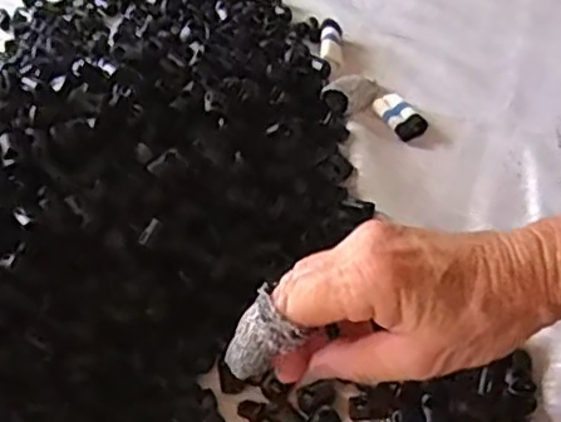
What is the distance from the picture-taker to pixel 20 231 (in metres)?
0.35

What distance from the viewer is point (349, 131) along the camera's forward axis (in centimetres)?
48.6

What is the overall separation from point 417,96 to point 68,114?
0.795 ft

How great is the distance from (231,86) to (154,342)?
0.17 m

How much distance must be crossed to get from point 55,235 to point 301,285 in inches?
5.66

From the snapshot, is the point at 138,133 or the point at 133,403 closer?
the point at 133,403

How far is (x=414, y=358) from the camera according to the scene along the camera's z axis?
0.902 feet

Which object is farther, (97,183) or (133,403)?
(97,183)

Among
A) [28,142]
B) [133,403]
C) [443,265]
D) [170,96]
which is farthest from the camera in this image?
[170,96]

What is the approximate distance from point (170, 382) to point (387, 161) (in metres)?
0.20

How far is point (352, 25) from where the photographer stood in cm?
57.8

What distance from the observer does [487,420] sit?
1.101 ft

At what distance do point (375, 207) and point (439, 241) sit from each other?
0.16m

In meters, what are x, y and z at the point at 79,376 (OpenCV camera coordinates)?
(-0.096, 0.081, 0.344)

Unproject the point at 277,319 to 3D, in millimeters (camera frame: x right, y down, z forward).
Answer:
(-1, 44, 281)

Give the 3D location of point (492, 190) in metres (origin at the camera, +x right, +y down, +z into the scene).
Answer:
(0.136, -0.013, 0.440)

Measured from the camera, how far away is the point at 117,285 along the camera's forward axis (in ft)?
1.19

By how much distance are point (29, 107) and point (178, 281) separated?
0.413ft

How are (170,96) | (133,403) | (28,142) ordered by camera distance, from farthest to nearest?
(170,96) > (28,142) > (133,403)

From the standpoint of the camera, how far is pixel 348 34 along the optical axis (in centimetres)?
57.3

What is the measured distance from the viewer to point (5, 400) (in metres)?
0.32

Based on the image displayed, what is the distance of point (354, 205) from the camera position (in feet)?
1.42
